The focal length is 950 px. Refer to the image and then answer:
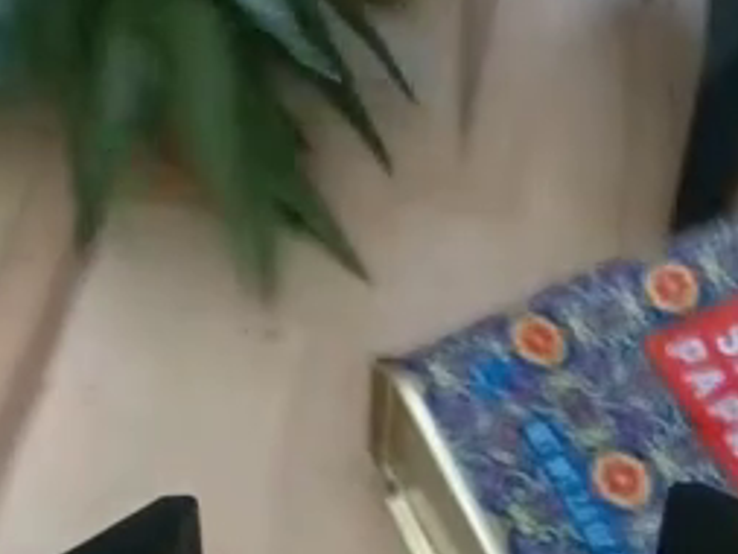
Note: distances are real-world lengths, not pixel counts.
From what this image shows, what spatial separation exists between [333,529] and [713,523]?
82mm

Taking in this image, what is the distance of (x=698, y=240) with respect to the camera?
0.141 metres

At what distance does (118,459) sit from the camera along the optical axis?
0.170 metres

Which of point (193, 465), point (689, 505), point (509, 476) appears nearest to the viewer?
point (689, 505)

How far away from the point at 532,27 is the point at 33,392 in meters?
0.138

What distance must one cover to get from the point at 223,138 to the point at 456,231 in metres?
0.051

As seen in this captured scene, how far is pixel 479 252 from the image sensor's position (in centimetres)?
19.4

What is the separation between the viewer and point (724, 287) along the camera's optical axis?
13.7cm

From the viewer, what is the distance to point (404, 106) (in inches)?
8.42

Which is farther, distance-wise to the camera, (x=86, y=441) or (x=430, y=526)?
(x=86, y=441)

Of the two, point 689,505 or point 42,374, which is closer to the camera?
point 689,505

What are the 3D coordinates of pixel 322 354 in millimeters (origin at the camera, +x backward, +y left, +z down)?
(-181, 9, 15)

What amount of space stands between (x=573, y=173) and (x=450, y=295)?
0.133 ft

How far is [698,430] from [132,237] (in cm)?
12.0

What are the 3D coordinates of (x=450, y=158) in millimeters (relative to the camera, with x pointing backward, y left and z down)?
(-206, -17, -25)

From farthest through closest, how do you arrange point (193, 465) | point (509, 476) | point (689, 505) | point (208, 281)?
point (208, 281) > point (193, 465) > point (509, 476) > point (689, 505)

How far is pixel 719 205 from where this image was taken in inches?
7.09

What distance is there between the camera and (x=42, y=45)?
0.183 metres

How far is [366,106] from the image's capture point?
213 mm

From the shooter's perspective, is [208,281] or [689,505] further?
[208,281]

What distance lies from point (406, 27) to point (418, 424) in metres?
0.127

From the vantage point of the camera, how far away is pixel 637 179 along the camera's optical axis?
0.204 meters

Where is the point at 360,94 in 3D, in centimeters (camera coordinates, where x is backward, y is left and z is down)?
(-21.4, 0.2, -4.0)
